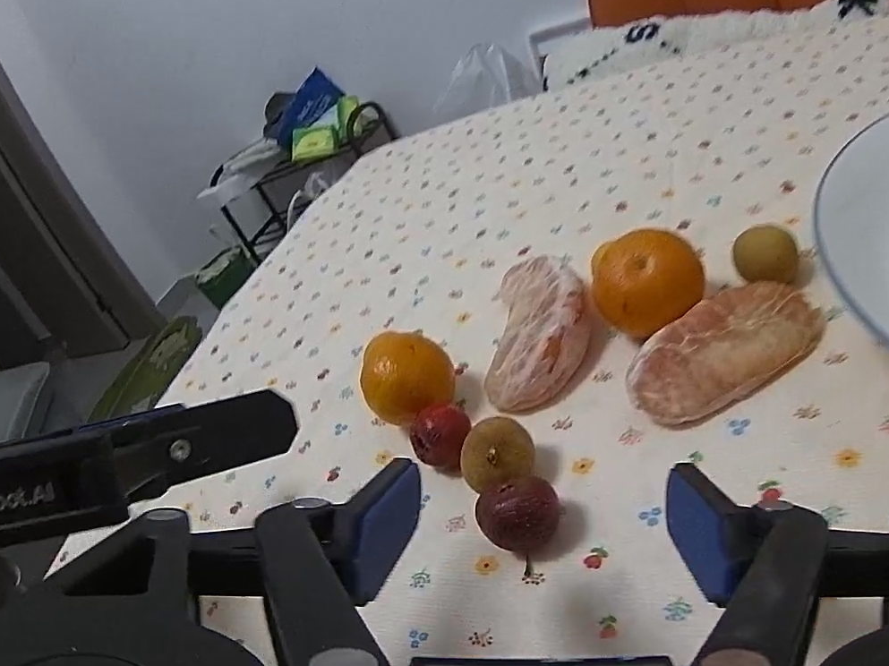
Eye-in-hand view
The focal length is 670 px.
Q1. Coming at the small dark red-brown fruit at (519, 516) from the side opposite the yellowish fruit at (763, 253): is that the right or left in the camera image?
A1. left

Q2. If a sideways scanning beam hits the small dark red-brown fruit at (519, 516) after the yellowish fruit at (763, 253), is it travelling toward the right or left?
A2. left

Q3. If the image is read out row by row starting from the top, is the small orange at (648, 277) reached after the small dark red-brown fruit at (519, 516)?
A3. no

Q4. Facing the same way as the lens, would the small orange at (648, 277) be off to your left or right?
A4. right

